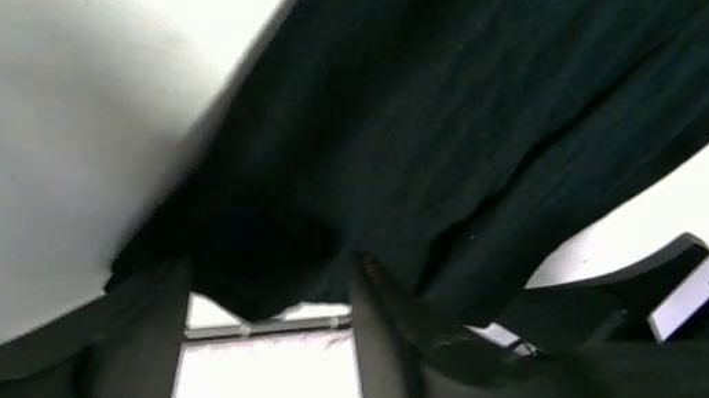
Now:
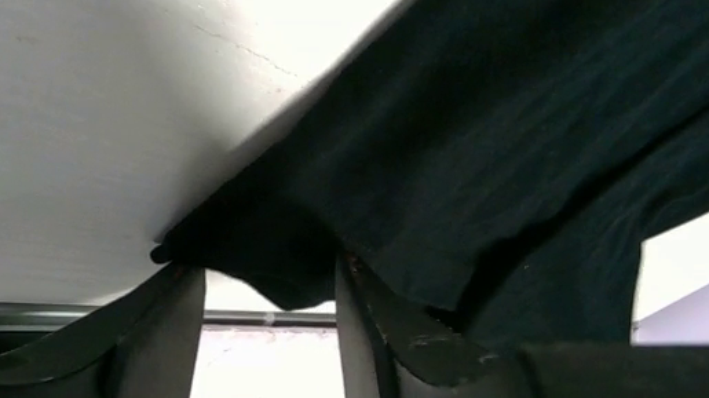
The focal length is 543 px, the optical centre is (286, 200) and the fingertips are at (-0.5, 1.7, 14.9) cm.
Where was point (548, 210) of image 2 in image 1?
[496, 186]
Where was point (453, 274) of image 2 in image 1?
[411, 265]
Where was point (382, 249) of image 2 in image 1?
[341, 248]
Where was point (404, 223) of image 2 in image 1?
[350, 221]
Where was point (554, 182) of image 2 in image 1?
[493, 160]
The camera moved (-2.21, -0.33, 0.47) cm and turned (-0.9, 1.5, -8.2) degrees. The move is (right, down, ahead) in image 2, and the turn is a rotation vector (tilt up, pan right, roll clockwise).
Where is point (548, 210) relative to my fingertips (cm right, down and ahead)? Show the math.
In image 1: (496, 186)
Lens distortion: small
With the camera's turn undone = (496, 186) rotated by (0.9, -1.5, 8.2) degrees = (480, 206)
Shift in x = 480 − 548 = -68 px
Pixels from centre = 480 − 286 = 194 px
Depth = (focal length × move right − pixels from centre × move ahead) / shift = (543 × (-2.21) − 194 × 0.47) / (-68) = (-1200.03 − 91.18) / (-68) = -1291.21 / (-68) = 19.0 cm
Right of the camera = (x − centre x) × depth / focal length = (548 − 286) × 19.0 / 543 = 9.2 cm
Down from the camera = (y − centre y) × depth / focal length = (210 − 200) × 19.0 / 543 = 0.3 cm
Offset = (right, down, depth) − fingertips = (9.2, 0.3, 19.0) − (-0.5, 1.7, 14.9) = (9.7, -1.4, 4.1) cm
Between the fingers? no
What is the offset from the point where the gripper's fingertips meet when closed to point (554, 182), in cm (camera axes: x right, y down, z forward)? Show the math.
In image 1: (493, 160)
Lens distortion: small
With the camera's turn undone = (493, 160) rotated by (0.9, -1.5, 8.2) degrees = (481, 181)
Shift in x = 481 − 554 = -73 px
Pixels from centre = 481 − 286 = 195 px
Depth = (focal length × move right − pixels from centre × move ahead) / shift = (543 × (-2.21) − 195 × 0.47) / (-73) = (-1200.03 − 91.65) / (-73) = -1291.68 / (-73) = 17.7 cm
Right of the camera = (x − centre x) × depth / focal length = (554 − 286) × 17.7 / 543 = 8.7 cm
Down from the camera = (y − centre y) × depth / focal length = (182 − 200) × 17.7 / 543 = -0.6 cm
Offset = (right, down, depth) − fingertips = (8.7, -0.6, 17.7) − (-0.5, 1.7, 14.9) = (9.2, -2.3, 2.8) cm
Between the fingers? no
